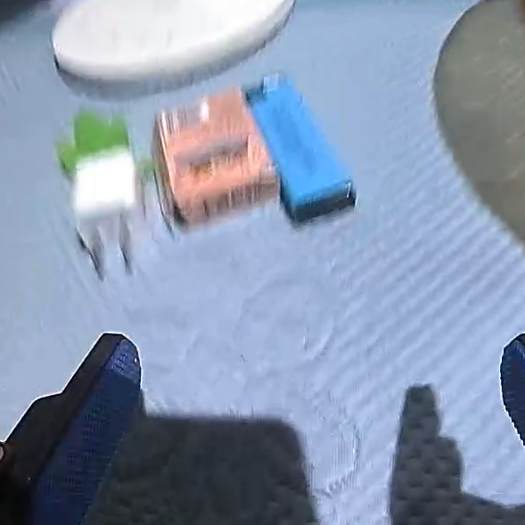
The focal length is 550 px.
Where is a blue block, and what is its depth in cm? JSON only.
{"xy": [300, 152], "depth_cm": 22.5}
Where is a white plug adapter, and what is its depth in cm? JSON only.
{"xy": [105, 197], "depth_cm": 20.4}
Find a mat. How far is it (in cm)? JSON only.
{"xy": [398, 295], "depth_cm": 19.0}
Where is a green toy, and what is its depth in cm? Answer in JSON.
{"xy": [94, 136], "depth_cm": 24.4}
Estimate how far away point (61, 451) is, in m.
0.071
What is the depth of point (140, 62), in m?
0.282
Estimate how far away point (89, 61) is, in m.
0.291
